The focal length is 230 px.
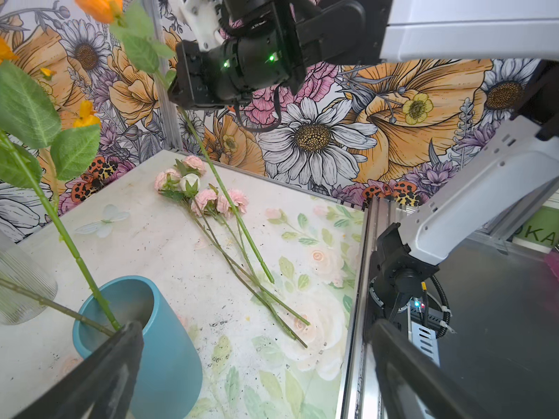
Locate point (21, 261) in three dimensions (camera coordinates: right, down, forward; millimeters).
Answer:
(-433, 83, 360)

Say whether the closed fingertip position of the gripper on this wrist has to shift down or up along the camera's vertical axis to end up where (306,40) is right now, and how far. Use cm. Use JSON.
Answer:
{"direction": "up", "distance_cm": 19.1}

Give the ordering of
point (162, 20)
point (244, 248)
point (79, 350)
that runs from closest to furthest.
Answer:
point (79, 350) < point (244, 248) < point (162, 20)

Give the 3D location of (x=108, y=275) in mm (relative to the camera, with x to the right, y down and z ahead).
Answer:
(-348, 126, 452)

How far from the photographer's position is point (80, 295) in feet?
1.370

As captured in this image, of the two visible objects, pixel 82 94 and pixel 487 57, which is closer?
pixel 487 57

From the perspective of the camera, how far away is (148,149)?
78.7cm

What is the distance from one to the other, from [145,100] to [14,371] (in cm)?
68.6

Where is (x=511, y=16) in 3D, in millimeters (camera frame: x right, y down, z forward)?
(189, -148, 207)

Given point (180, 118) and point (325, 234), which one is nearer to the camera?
point (325, 234)

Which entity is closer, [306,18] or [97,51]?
[306,18]

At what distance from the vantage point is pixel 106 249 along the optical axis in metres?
0.495

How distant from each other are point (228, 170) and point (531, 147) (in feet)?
2.147

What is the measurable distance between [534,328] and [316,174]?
53.9 centimetres

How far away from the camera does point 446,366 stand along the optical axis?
41.4cm

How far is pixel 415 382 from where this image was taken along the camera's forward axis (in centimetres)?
7.6

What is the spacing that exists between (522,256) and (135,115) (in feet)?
3.587

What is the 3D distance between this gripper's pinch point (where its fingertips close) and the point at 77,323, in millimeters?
194

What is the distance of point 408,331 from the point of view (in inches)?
17.49

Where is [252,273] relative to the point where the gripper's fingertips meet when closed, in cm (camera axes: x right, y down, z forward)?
(-5.0, 7.7, 39.8)

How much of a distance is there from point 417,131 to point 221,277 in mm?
554

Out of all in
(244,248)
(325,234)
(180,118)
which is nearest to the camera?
(244,248)

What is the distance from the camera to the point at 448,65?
50.3 centimetres

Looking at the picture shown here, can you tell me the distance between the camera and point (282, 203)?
0.665m

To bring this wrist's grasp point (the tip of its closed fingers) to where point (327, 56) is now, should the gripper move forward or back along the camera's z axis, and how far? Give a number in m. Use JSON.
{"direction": "forward", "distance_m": 0.122}

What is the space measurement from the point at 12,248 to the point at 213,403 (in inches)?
15.56

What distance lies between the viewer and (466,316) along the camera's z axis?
1.573 ft
